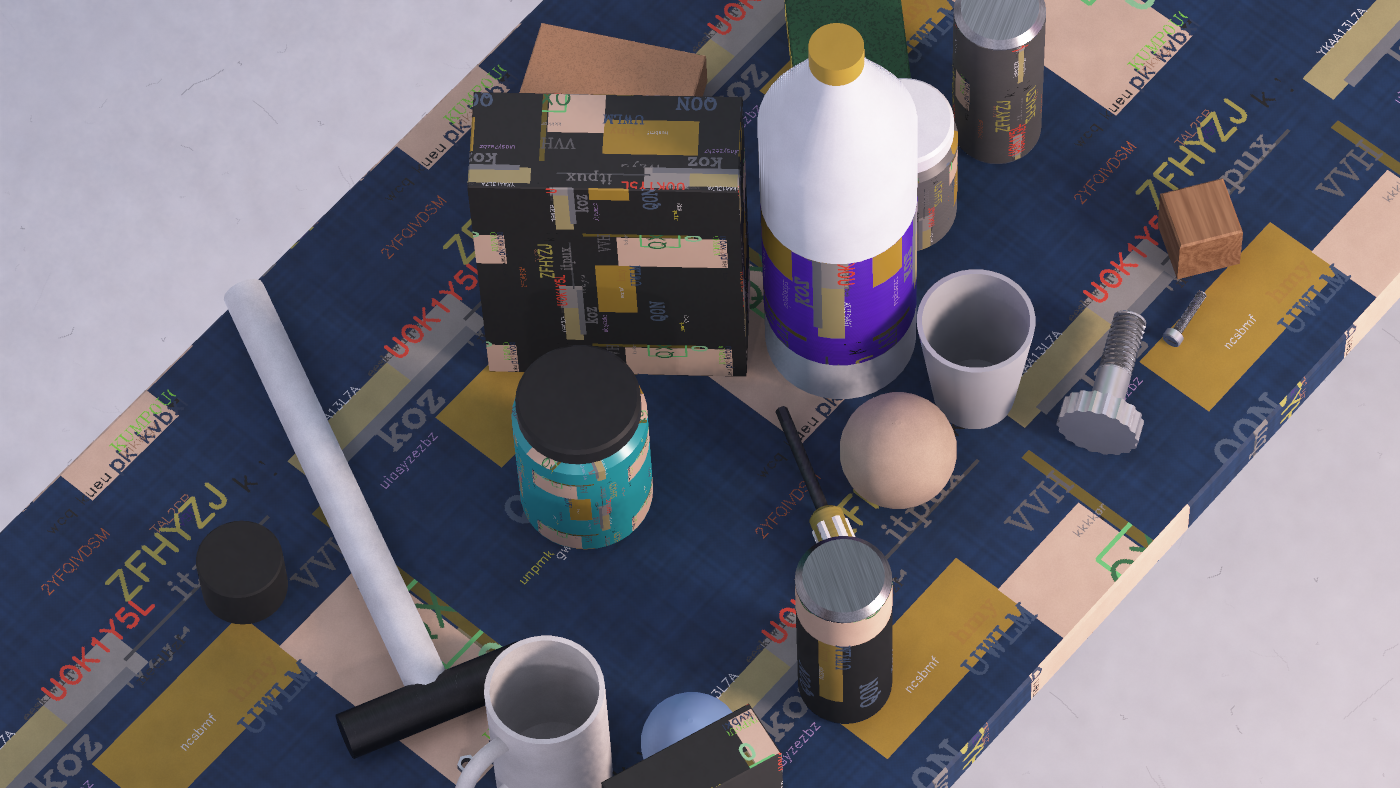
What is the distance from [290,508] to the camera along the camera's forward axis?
3.42 metres

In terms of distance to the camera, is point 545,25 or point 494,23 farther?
point 494,23

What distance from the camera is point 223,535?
3.38 meters

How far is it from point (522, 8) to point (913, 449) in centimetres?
108.0

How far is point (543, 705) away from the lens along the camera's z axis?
10.925 feet

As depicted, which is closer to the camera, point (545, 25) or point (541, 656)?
point (541, 656)

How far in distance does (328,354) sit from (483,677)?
0.24 m

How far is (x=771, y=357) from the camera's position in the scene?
11.353 ft

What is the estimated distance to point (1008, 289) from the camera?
11.122ft

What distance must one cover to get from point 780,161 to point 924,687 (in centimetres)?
32.2

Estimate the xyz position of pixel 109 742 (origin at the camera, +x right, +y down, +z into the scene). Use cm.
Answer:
(-33.2, 19.6, 335.6)

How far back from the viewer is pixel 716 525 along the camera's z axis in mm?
3412

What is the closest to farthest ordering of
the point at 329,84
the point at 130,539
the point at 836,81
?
the point at 836,81
the point at 130,539
the point at 329,84

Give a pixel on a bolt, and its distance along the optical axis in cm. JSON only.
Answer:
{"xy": [1184, 320], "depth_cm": 345.9}

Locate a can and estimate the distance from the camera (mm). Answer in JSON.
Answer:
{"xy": [998, 77], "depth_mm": 3435}

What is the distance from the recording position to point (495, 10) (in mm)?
4365

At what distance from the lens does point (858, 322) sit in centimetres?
337.4

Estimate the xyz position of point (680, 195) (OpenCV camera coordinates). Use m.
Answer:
(-0.011, -0.109, 3.282)

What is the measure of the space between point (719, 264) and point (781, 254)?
0.123 ft
